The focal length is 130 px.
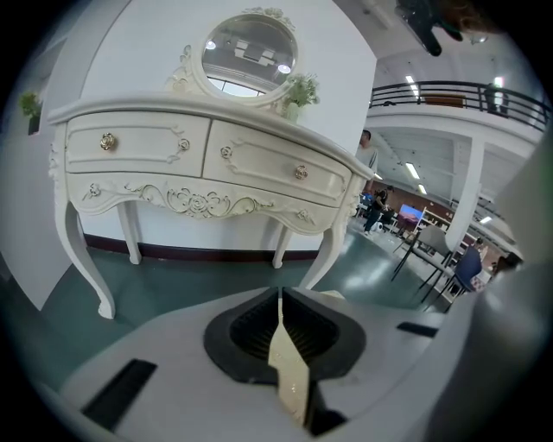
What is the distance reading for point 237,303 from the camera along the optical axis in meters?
0.073

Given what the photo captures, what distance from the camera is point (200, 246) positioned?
29.43 inches

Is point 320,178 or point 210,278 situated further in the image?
point 210,278

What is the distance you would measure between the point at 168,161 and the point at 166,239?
0.684m

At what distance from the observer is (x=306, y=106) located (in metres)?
0.577

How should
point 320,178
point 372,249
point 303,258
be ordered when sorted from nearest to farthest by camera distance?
point 320,178, point 303,258, point 372,249

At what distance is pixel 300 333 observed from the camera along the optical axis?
0.244 ft

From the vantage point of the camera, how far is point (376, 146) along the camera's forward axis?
3.285 m

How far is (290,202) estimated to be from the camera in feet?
1.043

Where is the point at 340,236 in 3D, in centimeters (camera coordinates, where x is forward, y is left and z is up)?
(46.0, -23.8, -5.9)

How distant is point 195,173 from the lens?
0.230 m

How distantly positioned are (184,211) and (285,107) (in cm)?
62.0

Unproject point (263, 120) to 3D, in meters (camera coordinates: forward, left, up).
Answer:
(0.212, 0.028, 0.195)

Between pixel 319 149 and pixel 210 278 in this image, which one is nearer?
pixel 319 149

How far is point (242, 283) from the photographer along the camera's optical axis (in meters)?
0.747

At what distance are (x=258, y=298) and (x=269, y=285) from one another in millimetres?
809

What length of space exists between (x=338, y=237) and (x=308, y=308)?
43.9 centimetres
